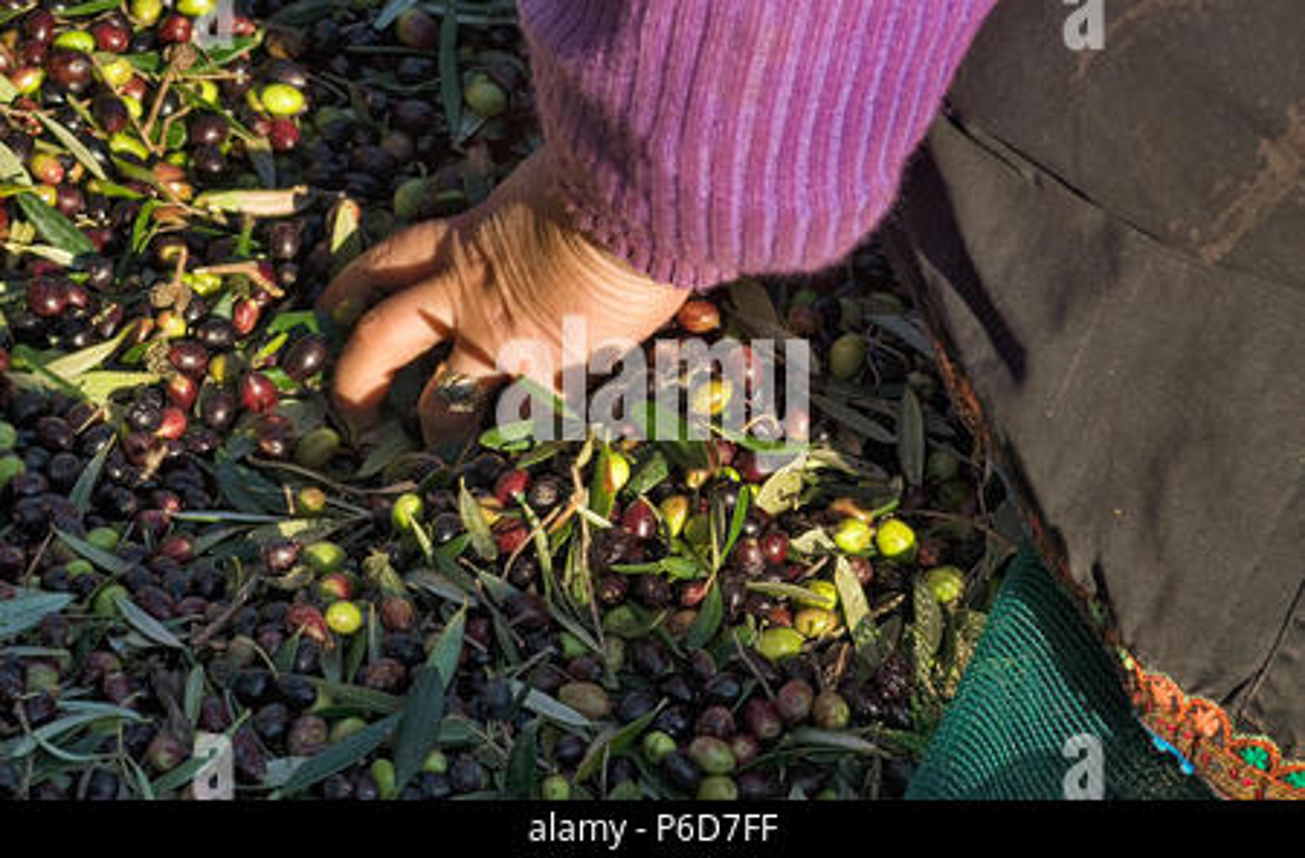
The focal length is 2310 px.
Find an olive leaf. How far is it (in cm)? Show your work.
Location: (419, 723)
Endpoints: (401, 786), (433, 668)
Apparent span = √((433 − 401)² + (786 − 668)²) = 122 px
Real span ≈ 5.0 cm
Depth = focal length × real span ÷ apparent span = 2310 × 5.0 ÷ 122 = 94.7 cm
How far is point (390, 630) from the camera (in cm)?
99.8
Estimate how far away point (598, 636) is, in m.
1.00
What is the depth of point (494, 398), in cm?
108.0
